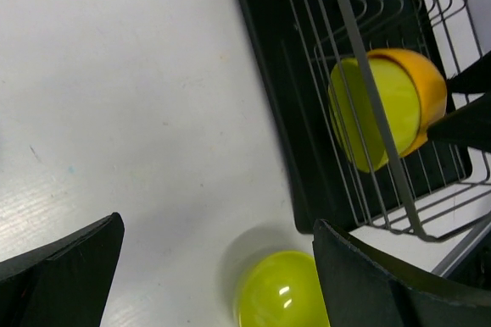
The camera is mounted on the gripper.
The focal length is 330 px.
The round lime-green plastic bowl @ <281, 314>: how far in front of the fingers, along the direction the hand points (centimetres)?
Answer:
4.0 centimetres.
What's the fingertip-to-target distance if the target is the dish rack @ <399, 187> (centimetres)?
Answer:
19.9 centimetres.
how far left or right do the fingers have to go to be in line with the round lime-green plastic bowl @ <281, 314>
[centimetres]
Answer:
Right 6.0 centimetres.
